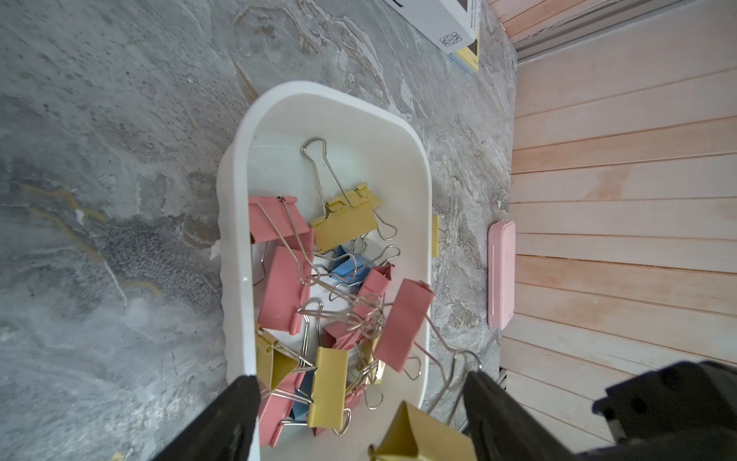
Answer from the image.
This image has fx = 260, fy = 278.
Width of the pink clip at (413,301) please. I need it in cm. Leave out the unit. 2
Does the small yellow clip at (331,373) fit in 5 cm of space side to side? yep
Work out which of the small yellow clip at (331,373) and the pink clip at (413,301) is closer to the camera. pink clip
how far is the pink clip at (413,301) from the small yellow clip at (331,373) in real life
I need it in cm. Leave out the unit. 9
